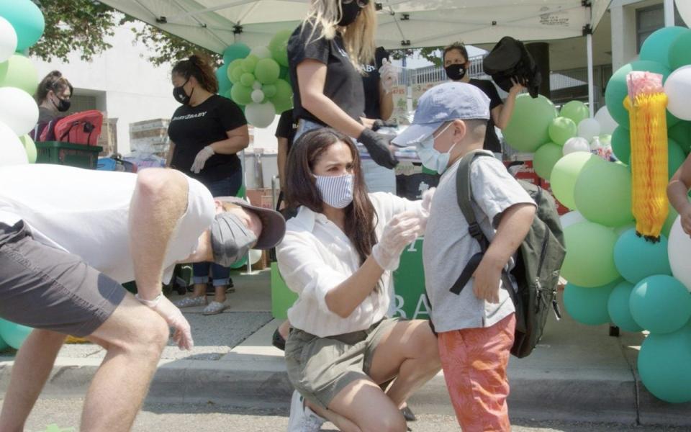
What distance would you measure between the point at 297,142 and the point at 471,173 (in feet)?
2.86

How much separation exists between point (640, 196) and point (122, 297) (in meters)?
2.25

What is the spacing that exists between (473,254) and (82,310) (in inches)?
46.9

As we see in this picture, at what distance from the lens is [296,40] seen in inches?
138

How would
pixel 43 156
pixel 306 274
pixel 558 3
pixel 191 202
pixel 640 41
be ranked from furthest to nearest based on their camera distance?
pixel 640 41 → pixel 558 3 → pixel 43 156 → pixel 306 274 → pixel 191 202

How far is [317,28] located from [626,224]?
1754mm

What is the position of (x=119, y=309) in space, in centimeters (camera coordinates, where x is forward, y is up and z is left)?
(210, -27, 65)

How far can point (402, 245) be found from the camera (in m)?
2.41

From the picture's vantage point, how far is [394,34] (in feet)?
24.1

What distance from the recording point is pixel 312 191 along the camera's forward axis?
2.83 metres

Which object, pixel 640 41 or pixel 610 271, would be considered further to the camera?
pixel 640 41

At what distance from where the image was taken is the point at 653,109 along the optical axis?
3.10 meters

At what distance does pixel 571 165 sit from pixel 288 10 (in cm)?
396

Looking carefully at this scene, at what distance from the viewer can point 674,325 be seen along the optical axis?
3.07 metres

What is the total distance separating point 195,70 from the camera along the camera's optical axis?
5.31m

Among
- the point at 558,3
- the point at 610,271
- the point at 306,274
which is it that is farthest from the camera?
the point at 558,3

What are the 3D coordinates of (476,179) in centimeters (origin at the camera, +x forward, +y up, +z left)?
(232, 12, -42)

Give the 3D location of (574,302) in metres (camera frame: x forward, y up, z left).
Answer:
(3.63, -0.43, -1.14)

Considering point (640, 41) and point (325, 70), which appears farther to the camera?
point (640, 41)

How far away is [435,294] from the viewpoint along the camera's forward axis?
7.91 feet

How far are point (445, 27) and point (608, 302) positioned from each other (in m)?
4.40

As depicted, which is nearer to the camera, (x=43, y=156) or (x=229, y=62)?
(x=43, y=156)

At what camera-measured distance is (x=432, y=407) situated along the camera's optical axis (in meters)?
3.51
